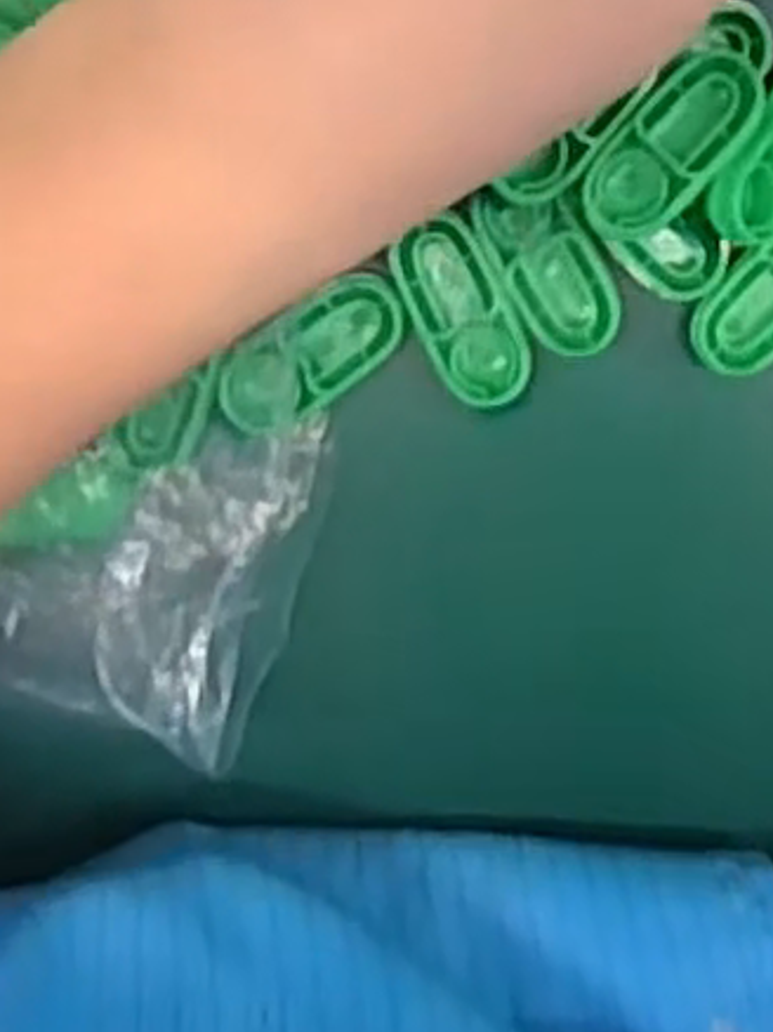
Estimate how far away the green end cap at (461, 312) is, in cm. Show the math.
Edge pixels: (425, 226), (509, 408)
Physical size: about 3.3 cm
Size in pixels = sqrt((509 - 425)^2 + (408 - 226)^2) = 200 px
Focal length: about 1640 px
Distance = focal length * physical size / size in pixels = 1640 * 3.3 / 200 = 27.1 cm
